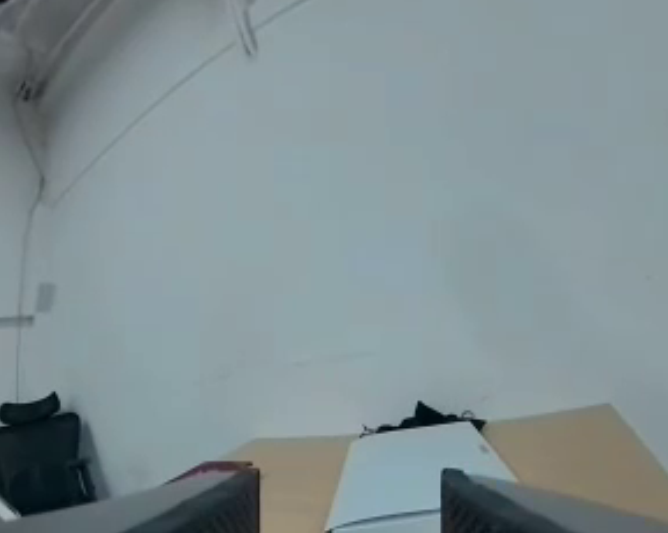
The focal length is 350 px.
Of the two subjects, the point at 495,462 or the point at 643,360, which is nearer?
the point at 495,462

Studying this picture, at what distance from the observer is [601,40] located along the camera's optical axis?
63.8 cm

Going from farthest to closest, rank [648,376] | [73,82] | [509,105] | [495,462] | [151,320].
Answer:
[73,82], [151,320], [509,105], [648,376], [495,462]

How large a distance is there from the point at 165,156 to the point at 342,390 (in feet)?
3.506

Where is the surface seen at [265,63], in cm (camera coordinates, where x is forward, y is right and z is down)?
(106.5, -22.5, -66.5)

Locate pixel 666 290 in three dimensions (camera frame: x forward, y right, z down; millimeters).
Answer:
(565, 703, 37)

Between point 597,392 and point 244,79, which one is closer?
point 597,392

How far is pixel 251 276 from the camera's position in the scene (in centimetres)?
103.6

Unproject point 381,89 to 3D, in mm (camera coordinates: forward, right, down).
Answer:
(883, 123, -475)

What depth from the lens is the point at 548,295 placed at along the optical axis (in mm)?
684

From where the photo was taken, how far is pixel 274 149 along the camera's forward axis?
102.3 cm

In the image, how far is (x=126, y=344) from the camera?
1.331m

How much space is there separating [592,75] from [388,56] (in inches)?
20.32

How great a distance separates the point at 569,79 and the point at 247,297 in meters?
1.035

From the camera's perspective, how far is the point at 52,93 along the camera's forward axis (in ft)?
5.995

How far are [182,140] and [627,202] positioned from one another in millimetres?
1369

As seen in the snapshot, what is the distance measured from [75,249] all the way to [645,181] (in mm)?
2212

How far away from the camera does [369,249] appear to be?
34.47 inches

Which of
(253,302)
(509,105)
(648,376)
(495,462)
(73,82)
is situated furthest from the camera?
(73,82)

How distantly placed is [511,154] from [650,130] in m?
0.330

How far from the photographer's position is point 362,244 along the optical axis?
2.903 ft

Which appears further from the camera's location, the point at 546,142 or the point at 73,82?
the point at 73,82

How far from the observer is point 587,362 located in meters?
0.634
